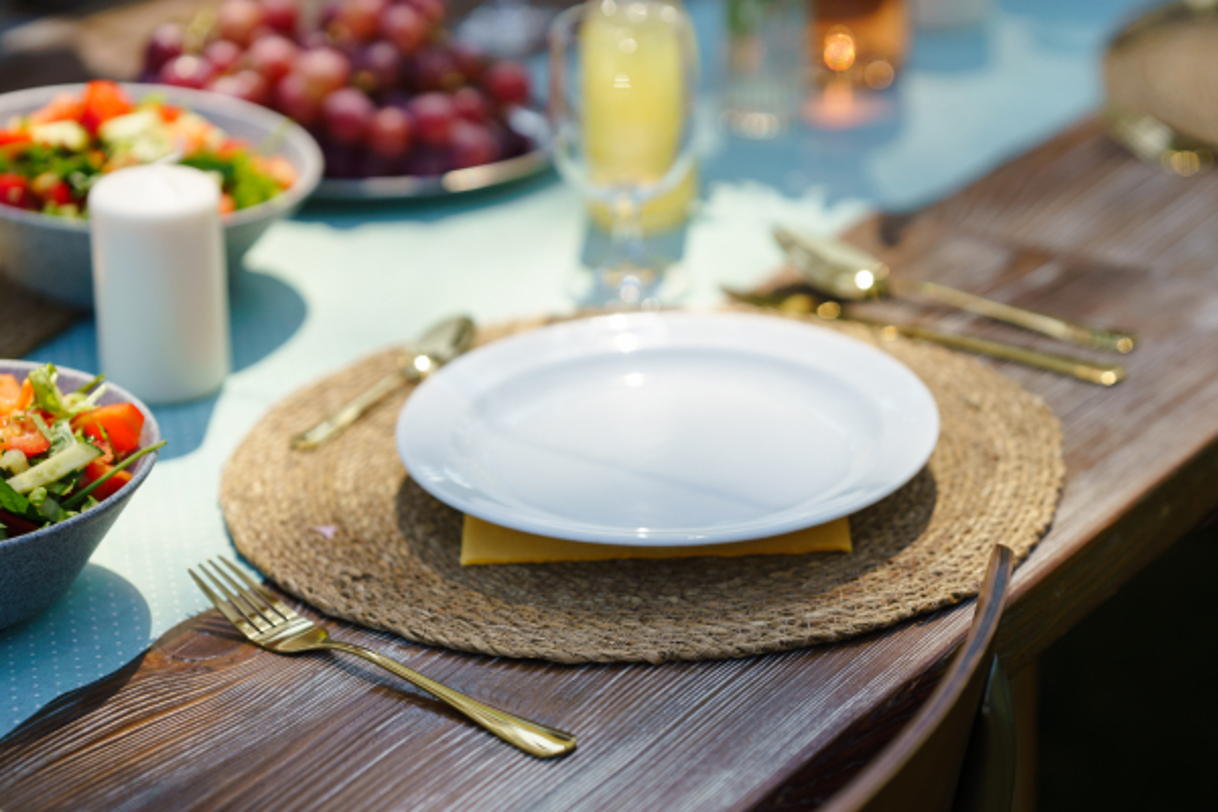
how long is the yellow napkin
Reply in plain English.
At its longest, the yellow napkin measures roughly 17.4 centimetres.
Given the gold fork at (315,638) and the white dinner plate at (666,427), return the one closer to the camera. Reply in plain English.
In the depth comparison of the gold fork at (315,638) and the white dinner plate at (666,427), the closer one is the gold fork.
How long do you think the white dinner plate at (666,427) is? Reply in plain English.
In real life, the white dinner plate at (666,427) is about 26.1 centimetres long.
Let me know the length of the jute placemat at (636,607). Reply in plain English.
At full length, the jute placemat at (636,607) measures close to 36.3 centimetres.
